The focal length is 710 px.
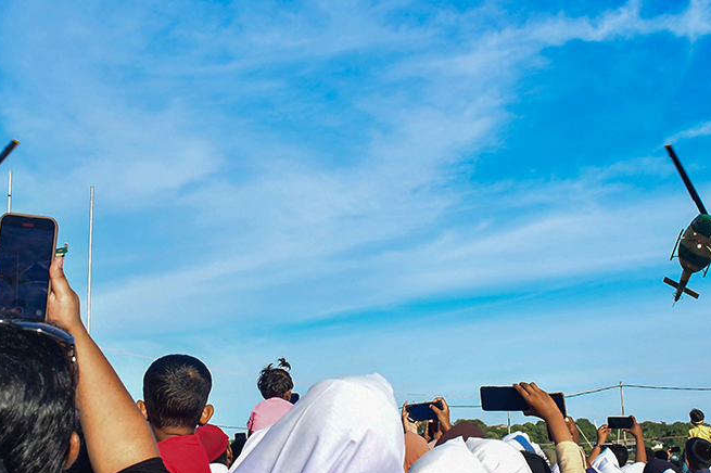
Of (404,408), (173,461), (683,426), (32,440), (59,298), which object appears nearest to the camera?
(32,440)

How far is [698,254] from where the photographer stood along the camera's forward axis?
23458 mm

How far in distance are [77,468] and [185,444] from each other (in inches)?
25.2

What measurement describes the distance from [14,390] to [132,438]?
0.45m

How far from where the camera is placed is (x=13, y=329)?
1421 millimetres

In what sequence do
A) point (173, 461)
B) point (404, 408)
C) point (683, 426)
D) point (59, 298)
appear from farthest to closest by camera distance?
1. point (683, 426)
2. point (404, 408)
3. point (173, 461)
4. point (59, 298)

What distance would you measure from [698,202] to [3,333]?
86.3 ft

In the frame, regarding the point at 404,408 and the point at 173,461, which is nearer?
the point at 173,461

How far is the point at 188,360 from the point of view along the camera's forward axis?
3.31 metres

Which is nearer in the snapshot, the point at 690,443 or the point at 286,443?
the point at 286,443

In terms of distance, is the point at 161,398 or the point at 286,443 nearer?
the point at 286,443

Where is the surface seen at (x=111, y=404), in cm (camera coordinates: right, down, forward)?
(-58, 40, 168)

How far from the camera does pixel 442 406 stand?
477 cm

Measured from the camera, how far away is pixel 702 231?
909 inches

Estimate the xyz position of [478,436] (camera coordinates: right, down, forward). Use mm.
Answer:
(673, 1100, 3896)

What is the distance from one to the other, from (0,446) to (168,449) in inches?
67.5

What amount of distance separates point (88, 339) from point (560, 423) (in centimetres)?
258

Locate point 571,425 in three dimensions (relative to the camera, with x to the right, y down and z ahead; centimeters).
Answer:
(146, 128, 479)

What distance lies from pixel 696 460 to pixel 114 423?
7.81m

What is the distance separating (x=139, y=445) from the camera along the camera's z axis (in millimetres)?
1706

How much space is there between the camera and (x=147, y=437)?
1.74 meters

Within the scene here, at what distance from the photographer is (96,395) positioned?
1.67 metres

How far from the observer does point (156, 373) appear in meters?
3.21
